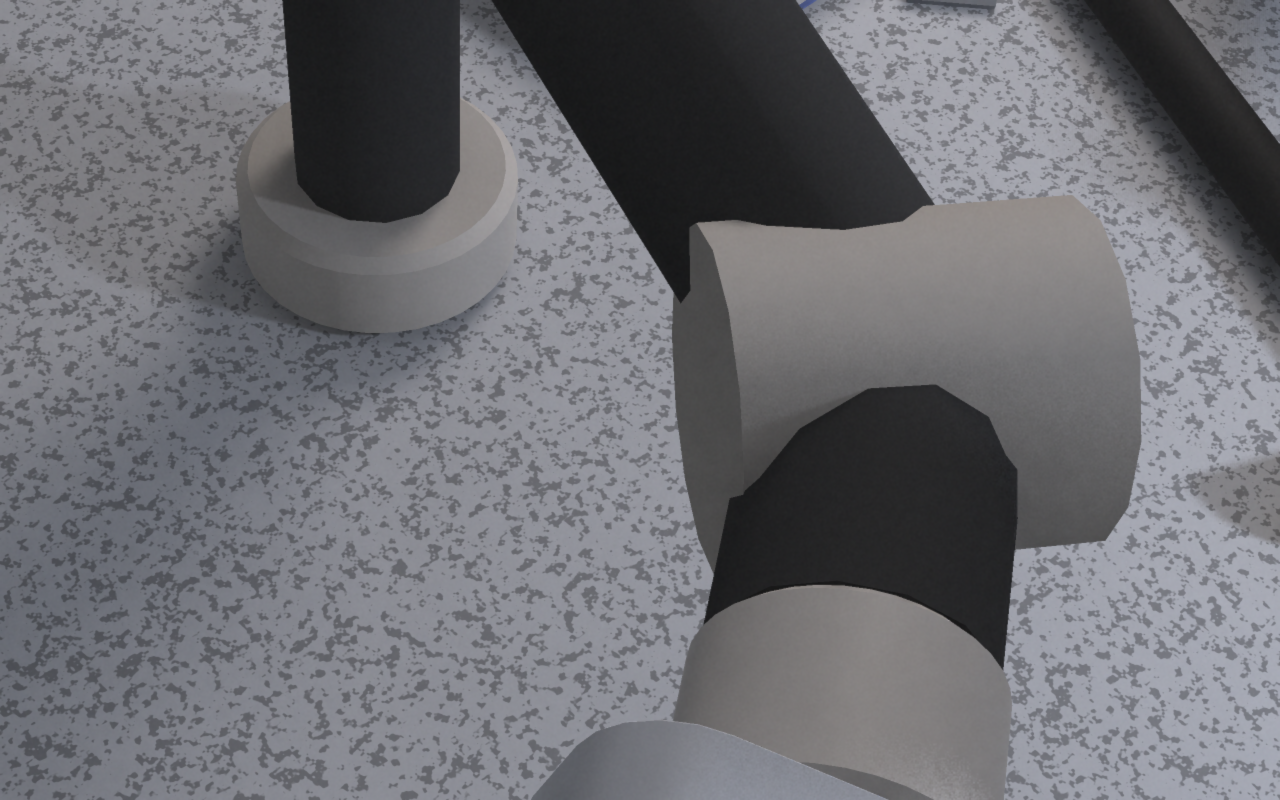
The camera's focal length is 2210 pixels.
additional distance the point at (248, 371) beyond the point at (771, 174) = 28.0 centimeters
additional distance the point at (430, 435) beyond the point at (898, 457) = 30.2 centimeters
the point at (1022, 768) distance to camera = 62.4 centimeters
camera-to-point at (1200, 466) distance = 70.0 centimeters
